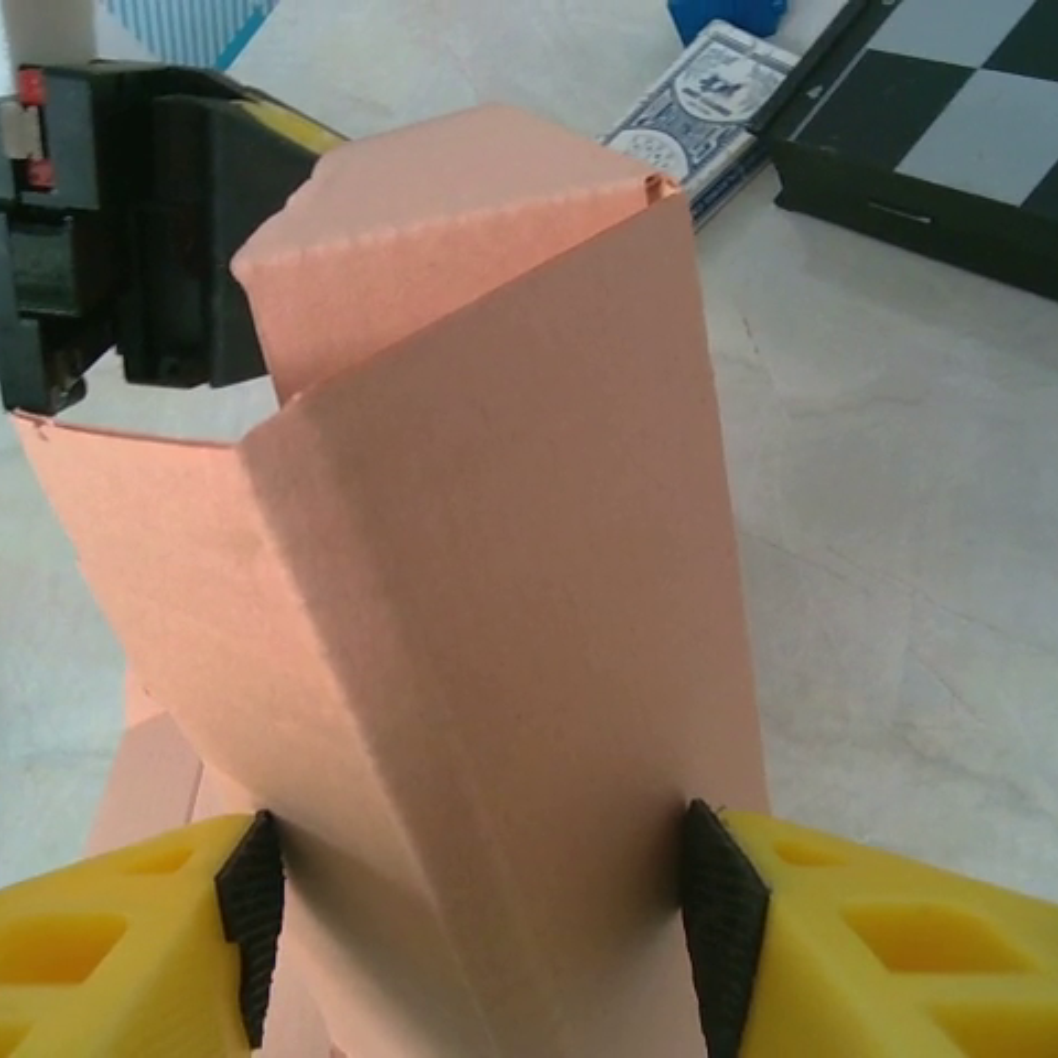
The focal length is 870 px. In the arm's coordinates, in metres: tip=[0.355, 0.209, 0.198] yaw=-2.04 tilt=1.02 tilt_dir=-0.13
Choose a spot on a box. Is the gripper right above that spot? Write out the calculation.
Box: at (501, 552)
Spot straight below the gripper: (482, 858)
Error right in the picture ≈ 0.020 m
Error up in the picture ≈ 0.019 m
Picture right, in the arm's axes = (cos(yaw), sin(yaw)) = (cos(-2.04), sin(-2.04)) = (-0.452, -0.892)
Picture up, in the arm's axes = (-sin(yaw), cos(yaw)) = (0.892, -0.452)
Move = error right × picture right + error up × picture up = 0.020 × (-0.452, -0.892) + 0.019 × (0.892, -0.452) = (0.008, -0.026) m
New position = tip + move = (0.355, 0.209) + (0.008, -0.026) = (0.363, 0.183) m
Length of the move = √(0.008² + (-0.026)²) = 0.027 m
Lined up (within 0.02 m)? 0.027 ≥ 0.02, so no
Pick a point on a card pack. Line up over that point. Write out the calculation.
Card pack: at (708, 100)
Spot straight below the gripper: (482, 858)
Error right in the picture ≈ 0.020 m
Error up in the picture ≈ 0.303 m
Picture right, in the arm's axes = (cos(yaw), sin(yaw)) = (cos(-2.04), sin(-2.04)) = (-0.452, -0.892)
Picture up, in the arm's axes = (-sin(yaw), cos(yaw)) = (0.892, -0.452)
Move = error right × picture right + error up × picture up = 0.020 × (-0.452, -0.892) + 0.303 × (0.892, -0.452) = (0.261, -0.155) m
New position = tip + move = (0.355, 0.209) + (0.261, -0.155) = (0.616, 0.054) m
Length of the move = √(0.261² + (-0.155)²) = 0.304 m
Lined up before moving (within 0.02 m)? 0.304 ≥ 0.02, so no
